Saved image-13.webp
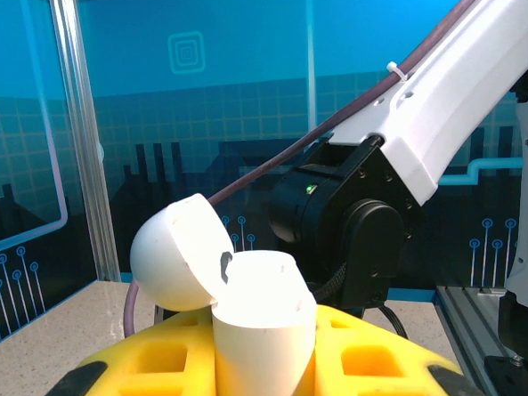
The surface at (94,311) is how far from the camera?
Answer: 647 millimeters, roughly.
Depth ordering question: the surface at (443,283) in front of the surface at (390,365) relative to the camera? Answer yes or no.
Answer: No.
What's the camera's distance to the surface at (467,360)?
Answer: The camera is 464 millimeters from the surface at (467,360).
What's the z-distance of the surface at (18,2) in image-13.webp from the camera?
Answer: I'd say 631 millimeters.
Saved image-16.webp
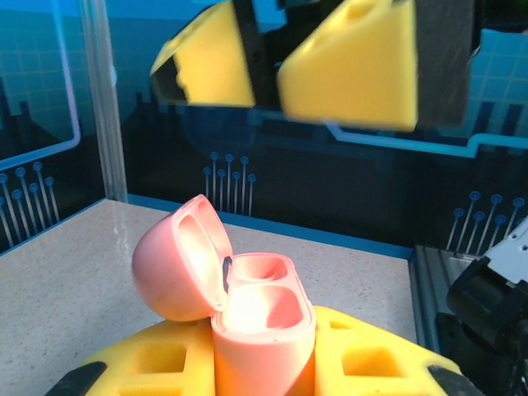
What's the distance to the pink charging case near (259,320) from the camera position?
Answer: Looks like 71 millimeters.
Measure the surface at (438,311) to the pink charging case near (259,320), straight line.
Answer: Roughly 559 millimeters in a straight line.
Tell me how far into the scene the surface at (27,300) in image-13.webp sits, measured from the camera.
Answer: The camera is 645 millimeters from the surface at (27,300) in image-13.webp.
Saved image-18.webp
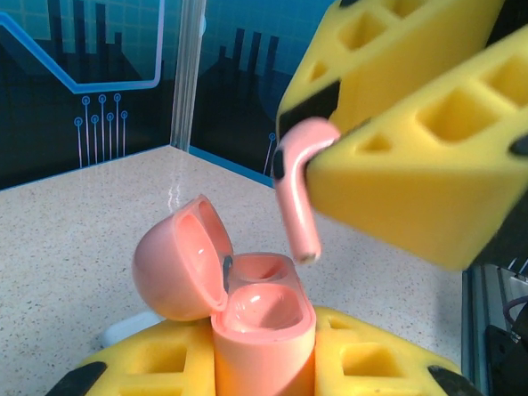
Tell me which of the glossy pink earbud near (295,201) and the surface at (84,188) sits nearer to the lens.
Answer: The glossy pink earbud near (295,201) is closer to the camera.
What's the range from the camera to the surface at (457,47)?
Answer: 84 millimeters, roughly.
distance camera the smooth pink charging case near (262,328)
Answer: It's 69 millimeters away.
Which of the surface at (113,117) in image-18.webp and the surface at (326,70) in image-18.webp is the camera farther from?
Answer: The farther one is the surface at (113,117) in image-18.webp.
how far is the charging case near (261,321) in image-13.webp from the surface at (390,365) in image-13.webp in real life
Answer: The distance is about 27 millimeters.
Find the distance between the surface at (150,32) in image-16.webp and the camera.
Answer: 724 millimeters.
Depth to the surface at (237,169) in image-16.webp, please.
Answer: Its depth is about 782 millimeters.
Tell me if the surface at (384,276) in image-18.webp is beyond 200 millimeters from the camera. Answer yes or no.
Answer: Yes.
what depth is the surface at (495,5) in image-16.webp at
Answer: Maybe 213 millimeters.
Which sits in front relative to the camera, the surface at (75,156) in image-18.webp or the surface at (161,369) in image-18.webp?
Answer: That would be the surface at (161,369) in image-18.webp.
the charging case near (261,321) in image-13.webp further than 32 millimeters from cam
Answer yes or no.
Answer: Yes.
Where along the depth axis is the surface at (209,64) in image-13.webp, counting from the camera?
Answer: About 680 millimeters.
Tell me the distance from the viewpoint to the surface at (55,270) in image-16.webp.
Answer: Roughly 581 millimeters from the viewpoint.
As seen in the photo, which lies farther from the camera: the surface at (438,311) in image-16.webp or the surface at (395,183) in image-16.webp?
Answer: The surface at (395,183) in image-16.webp, by depth.
